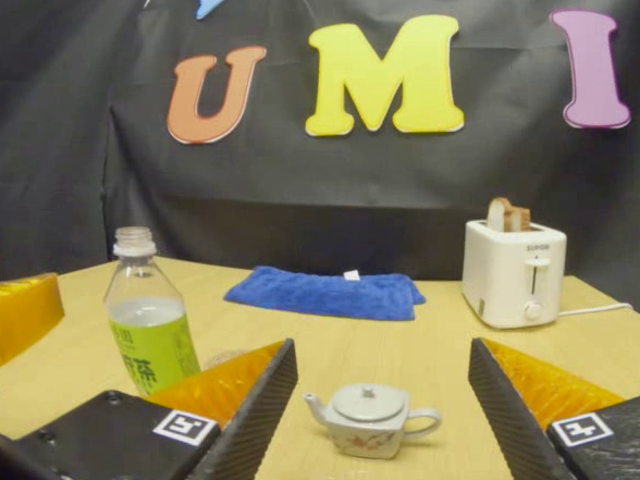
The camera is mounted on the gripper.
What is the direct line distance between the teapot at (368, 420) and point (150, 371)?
15.3 cm

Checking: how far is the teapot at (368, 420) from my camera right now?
20.1 cm

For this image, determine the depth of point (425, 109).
64.4 cm

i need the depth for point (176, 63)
91.0 cm

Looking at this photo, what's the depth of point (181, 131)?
90.2 cm

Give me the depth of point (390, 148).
68.8 cm

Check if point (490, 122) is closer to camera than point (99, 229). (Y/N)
Y

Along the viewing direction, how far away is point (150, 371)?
21.2 cm

